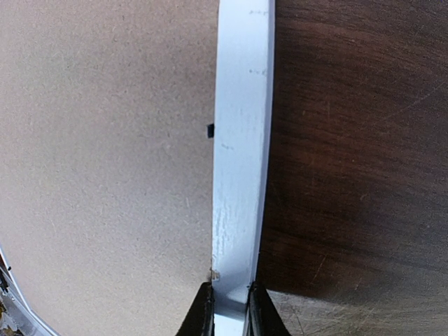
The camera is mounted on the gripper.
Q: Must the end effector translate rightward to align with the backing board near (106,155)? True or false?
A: False.
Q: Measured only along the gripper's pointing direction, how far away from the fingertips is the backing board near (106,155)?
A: I'd say 0.029 m.
